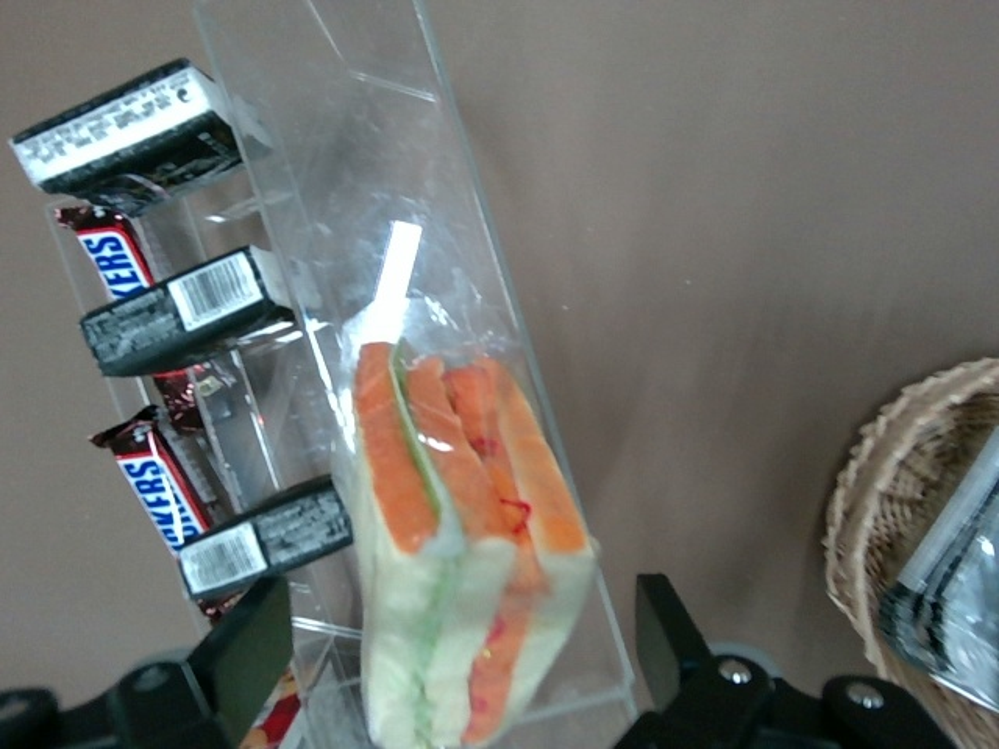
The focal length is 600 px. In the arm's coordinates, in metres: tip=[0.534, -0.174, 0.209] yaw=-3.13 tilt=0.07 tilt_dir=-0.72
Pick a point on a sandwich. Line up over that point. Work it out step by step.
Sandwich: at (467, 564)
Going straight down, the gripper lands at: (468, 581)
Offset right in the image ≈ 0.005 m
Offset up in the image ≈ 0.020 m
Image right, in the arm's axes = (cos(yaw), sin(yaw)) = (cos(-3.13), sin(-3.13)) = (-1.000, -0.012)
Image up, in the arm's axes = (-sin(yaw), cos(yaw)) = (0.012, -1.000)
Move = offset right * image right + offset up * image up = 0.005 * (-1.000, -0.012) + 0.020 * (0.012, -1.000) = (-0.005, -0.020) m
New position = tip + move = (0.534, -0.174) + (-0.005, -0.020) = (0.529, -0.194) m
Distance to move = sqrt((-0.005)^2 + (-0.020)^2) = 0.021 m
Lined up before the move (within 0.02 m)? 0.021 >= 0.02, so no
